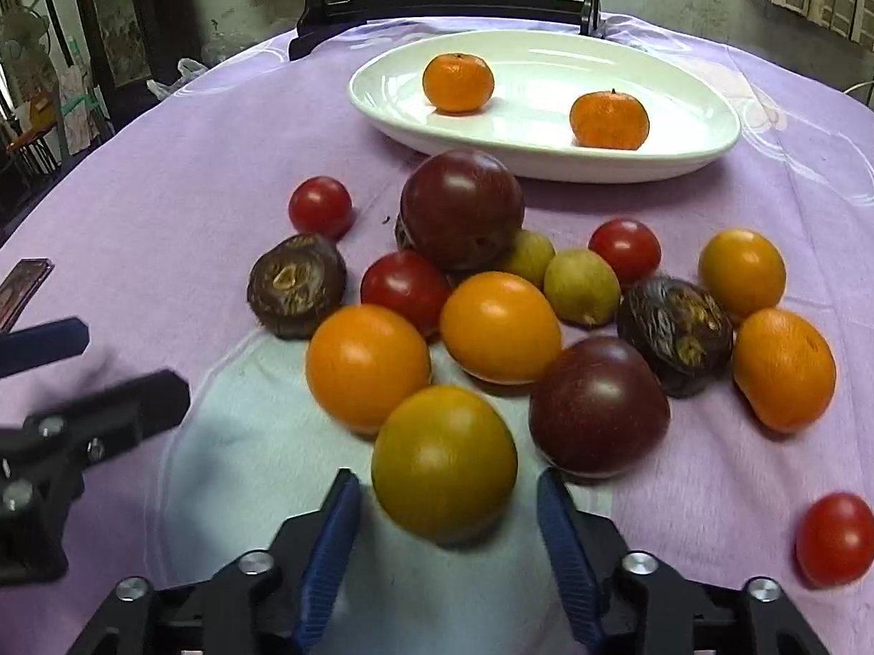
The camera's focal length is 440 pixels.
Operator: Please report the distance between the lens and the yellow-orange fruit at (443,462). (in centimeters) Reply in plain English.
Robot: Relative to the camera, the yellow-orange fruit at (443,462) sits at a depth of 10.1 cm.
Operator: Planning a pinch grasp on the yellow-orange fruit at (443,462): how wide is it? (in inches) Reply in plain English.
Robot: To grasp the yellow-orange fruit at (443,462), the gripper must open about 1.5 in.
